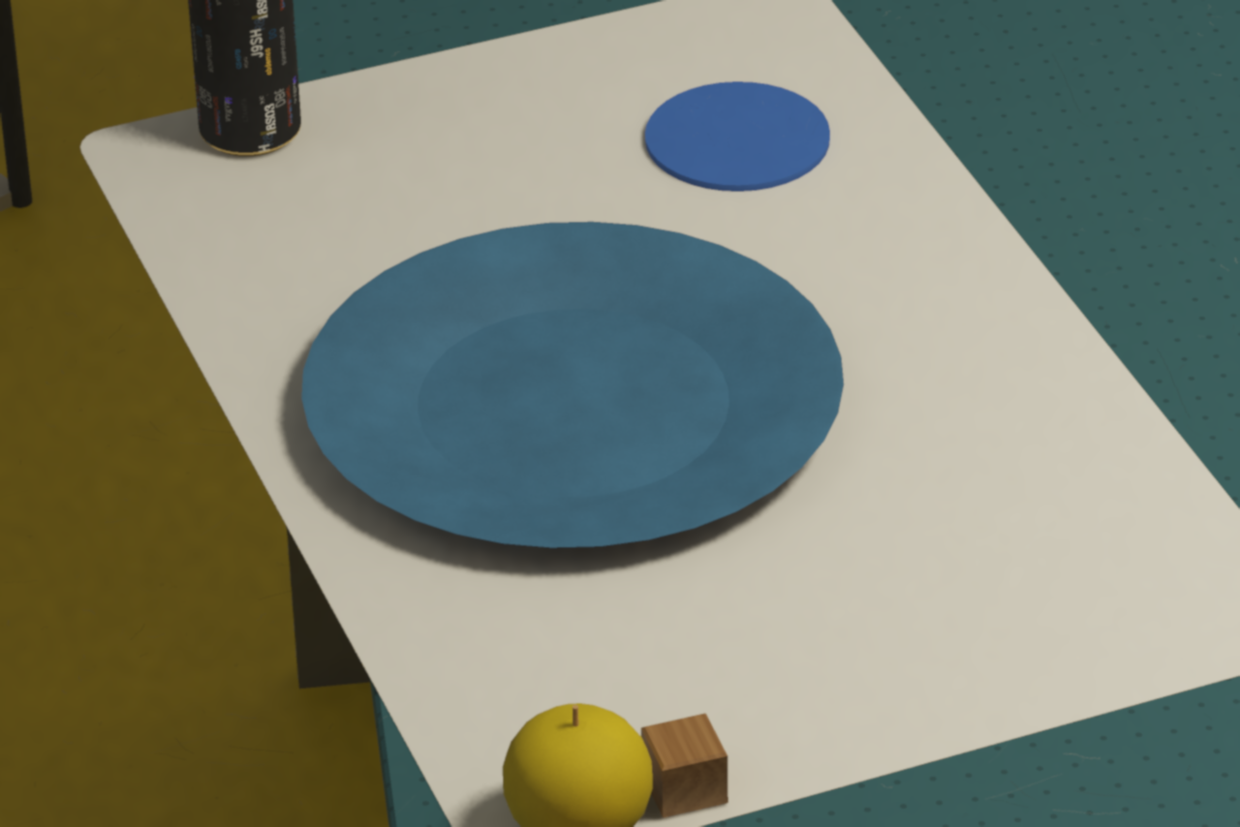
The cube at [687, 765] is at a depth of 211 centimeters.
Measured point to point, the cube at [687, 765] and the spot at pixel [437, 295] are 39 centimeters apart.
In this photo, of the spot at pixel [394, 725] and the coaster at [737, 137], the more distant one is the coaster at [737, 137].
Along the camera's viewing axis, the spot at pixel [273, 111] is 252 centimeters out.
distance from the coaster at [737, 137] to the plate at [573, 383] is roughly 23 centimeters
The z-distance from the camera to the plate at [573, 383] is 237 centimeters.
